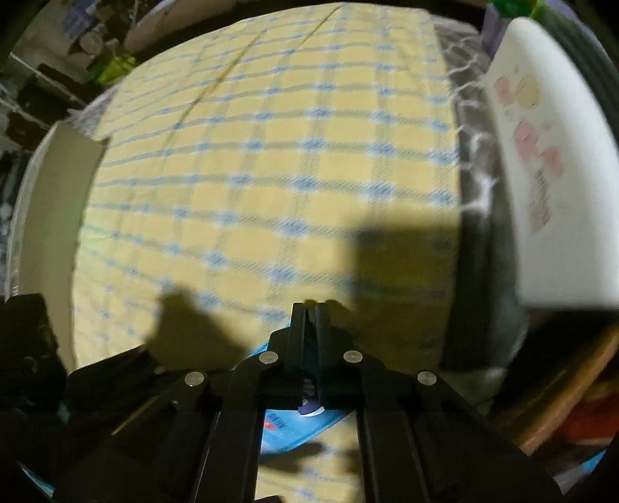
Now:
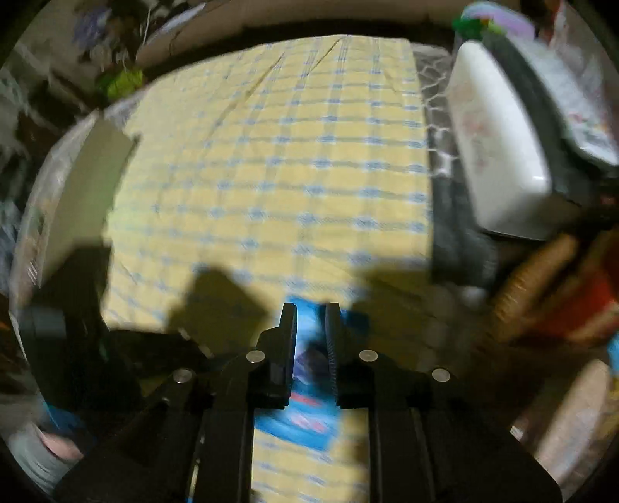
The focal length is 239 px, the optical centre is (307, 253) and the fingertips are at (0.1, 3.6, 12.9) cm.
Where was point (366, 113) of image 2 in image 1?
[371, 105]
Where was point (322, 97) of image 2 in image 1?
[310, 82]
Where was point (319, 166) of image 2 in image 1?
[299, 192]
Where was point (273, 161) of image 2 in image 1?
[240, 179]
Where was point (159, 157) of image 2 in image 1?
[122, 166]
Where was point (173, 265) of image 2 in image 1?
[136, 292]
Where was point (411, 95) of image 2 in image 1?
[435, 82]
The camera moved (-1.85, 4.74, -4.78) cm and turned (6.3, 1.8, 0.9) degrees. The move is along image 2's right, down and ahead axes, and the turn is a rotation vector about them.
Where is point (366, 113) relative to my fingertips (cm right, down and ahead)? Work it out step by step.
Same point in image 1: (371, 105)
Lens distortion: too large to triangulate
Depth by eye ≈ 18.7 cm
Right of the camera ≈ 5.5 cm
Down from the camera ≈ -12.9 cm
Offset = (right, down, depth) − fingertips = (5.5, -12.9, 18.7) − (0.1, 3.6, 12.9) = (5.4, -16.5, 5.8) cm
Would closing now pinch that exact spot? no
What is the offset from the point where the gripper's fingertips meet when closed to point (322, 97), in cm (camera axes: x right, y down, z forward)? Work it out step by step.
Same point in image 1: (310, 82)
Lens distortion: too large to triangulate
Depth by eye ≈ 19.9 cm
Right of the camera ≈ 1.5 cm
Down from the camera ≈ -15.4 cm
Offset = (right, down, depth) − fingertips = (1.5, -15.4, 19.9) − (0.1, 3.6, 12.9) = (1.4, -19.0, 7.0) cm
Would closing now pinch that exact spot? no
